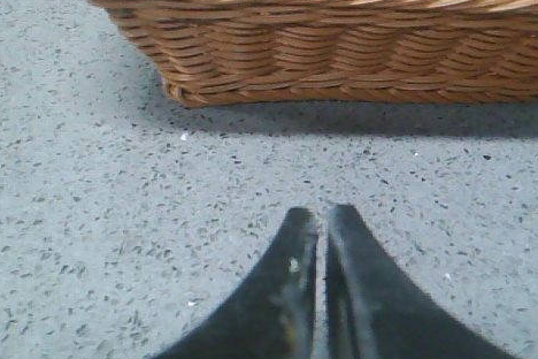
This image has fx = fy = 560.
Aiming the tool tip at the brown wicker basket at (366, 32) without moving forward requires 2 cm to the right and 3 cm up.
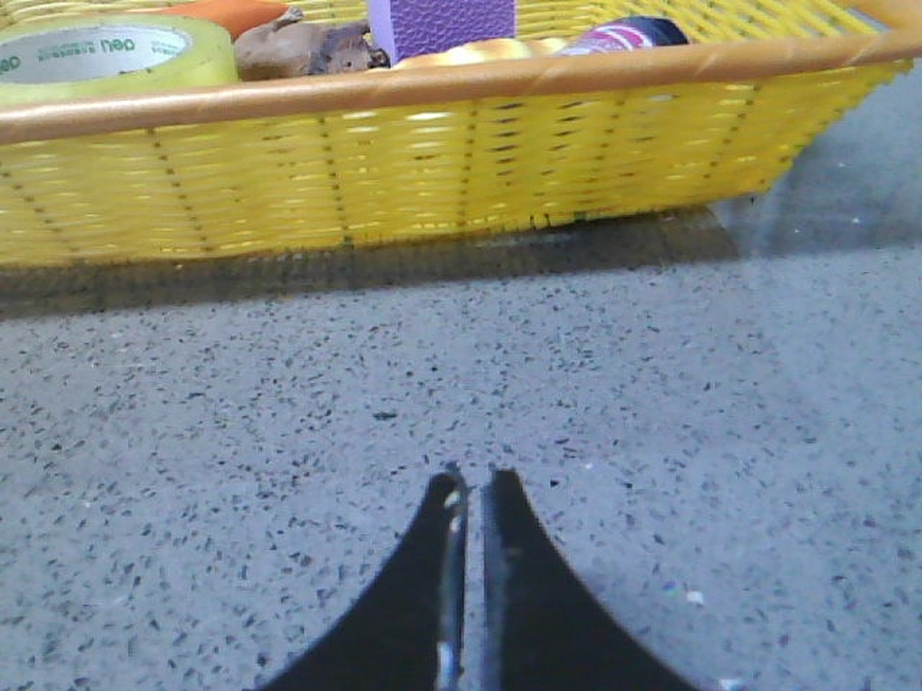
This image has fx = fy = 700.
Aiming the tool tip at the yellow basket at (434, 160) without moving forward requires 1 cm to the left and 4 cm up.
